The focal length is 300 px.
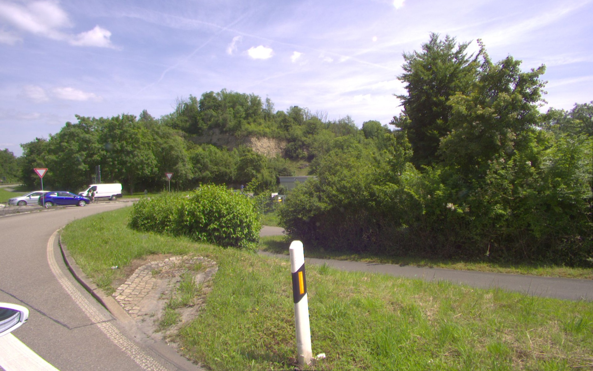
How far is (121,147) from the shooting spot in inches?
1857

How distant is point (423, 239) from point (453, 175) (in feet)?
9.80

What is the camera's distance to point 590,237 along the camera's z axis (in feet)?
30.2

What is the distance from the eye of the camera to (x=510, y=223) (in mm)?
9806

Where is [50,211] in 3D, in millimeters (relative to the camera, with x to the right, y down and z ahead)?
(-16735, 1362, 20633)

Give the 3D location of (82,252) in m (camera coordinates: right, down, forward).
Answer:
(-4.81, 1.32, 6.82)

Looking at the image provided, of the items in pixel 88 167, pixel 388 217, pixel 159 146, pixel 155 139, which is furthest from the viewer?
pixel 155 139

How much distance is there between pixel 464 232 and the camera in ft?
34.4

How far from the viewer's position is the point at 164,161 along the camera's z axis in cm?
5603

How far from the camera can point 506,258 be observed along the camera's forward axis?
968cm

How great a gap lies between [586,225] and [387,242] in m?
5.85

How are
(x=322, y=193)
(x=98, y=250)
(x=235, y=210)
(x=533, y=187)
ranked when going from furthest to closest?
(x=322, y=193), (x=533, y=187), (x=235, y=210), (x=98, y=250)

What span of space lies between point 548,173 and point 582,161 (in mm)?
883

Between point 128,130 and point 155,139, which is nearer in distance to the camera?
point 128,130

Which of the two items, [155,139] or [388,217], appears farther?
[155,139]

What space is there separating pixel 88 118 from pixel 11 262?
166ft

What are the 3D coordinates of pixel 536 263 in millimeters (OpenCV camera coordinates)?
(7131, 2081, 9031)

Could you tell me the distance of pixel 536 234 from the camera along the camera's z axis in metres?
9.02

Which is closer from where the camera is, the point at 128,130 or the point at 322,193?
the point at 322,193

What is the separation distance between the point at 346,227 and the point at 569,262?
24.6 ft

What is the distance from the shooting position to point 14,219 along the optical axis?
16304 millimetres

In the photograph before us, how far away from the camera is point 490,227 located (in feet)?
33.1

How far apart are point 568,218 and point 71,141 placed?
58068 millimetres
